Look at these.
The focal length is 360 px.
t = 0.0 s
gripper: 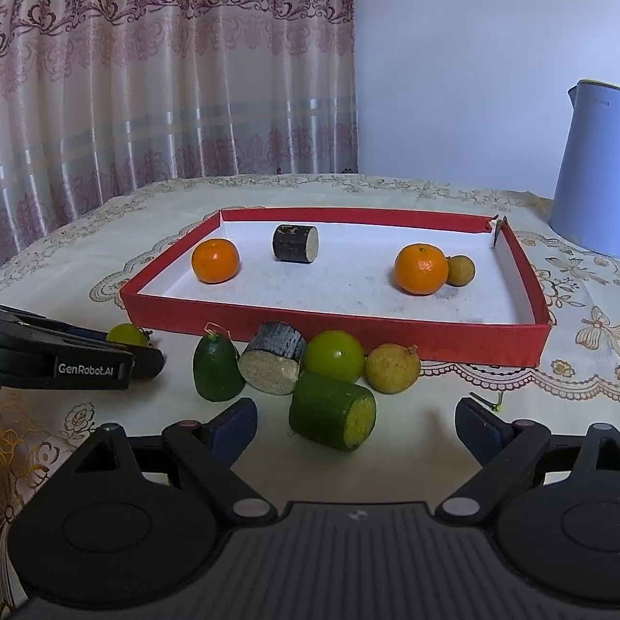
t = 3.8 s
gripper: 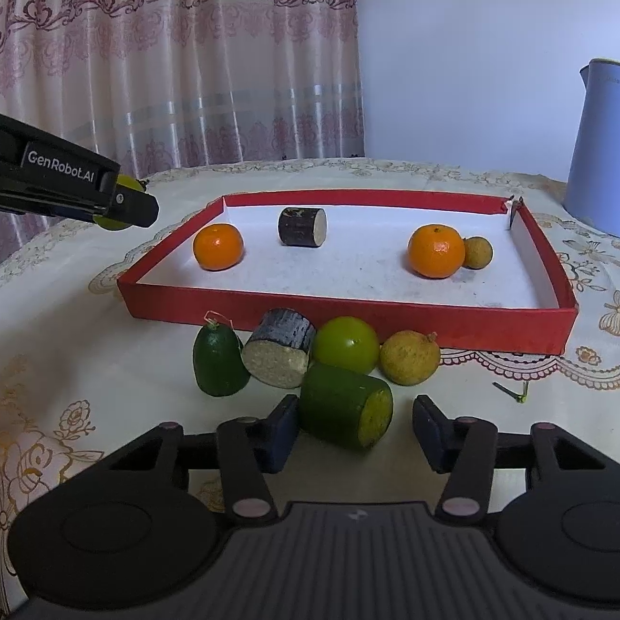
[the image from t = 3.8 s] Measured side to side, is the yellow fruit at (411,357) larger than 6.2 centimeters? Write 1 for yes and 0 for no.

0

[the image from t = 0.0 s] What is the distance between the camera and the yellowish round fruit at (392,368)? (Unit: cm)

18.8 centimeters

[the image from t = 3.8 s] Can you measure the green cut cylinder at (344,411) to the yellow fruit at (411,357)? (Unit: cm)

4.8 centimeters

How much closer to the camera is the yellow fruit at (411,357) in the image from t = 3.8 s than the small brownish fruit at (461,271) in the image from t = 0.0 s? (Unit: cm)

11.0 centimeters

